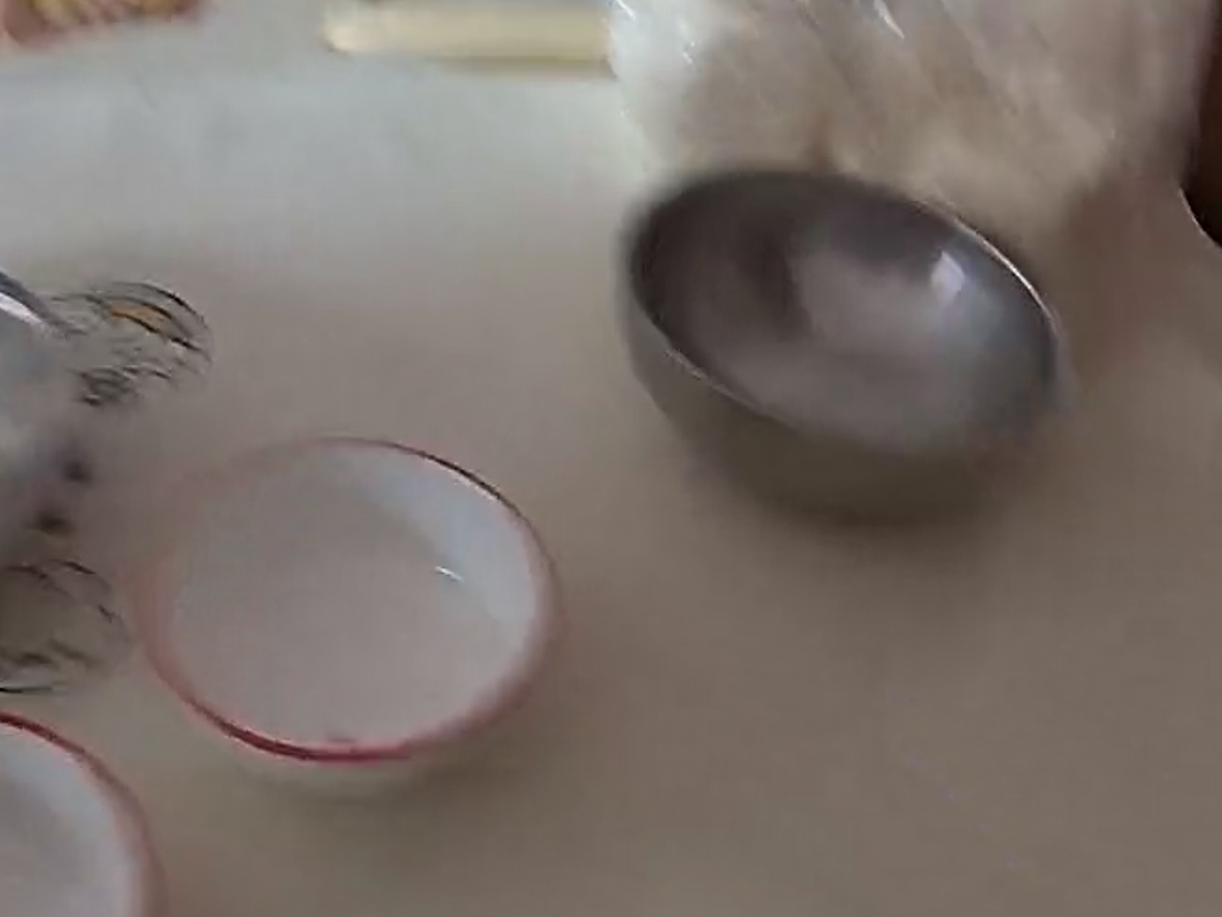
Prompt: I'd like the distance from the camera to the small steel bowl at pixel (842, 345).
A) 17.6 centimetres
B) 38.5 centimetres
Response: B)

Prompt: Can I get the width of the small steel bowl at pixel (842, 345)?
A) 1.1 centimetres
B) 5.4 centimetres
C) 11.6 centimetres
D) 2.5 centimetres
Response: C)

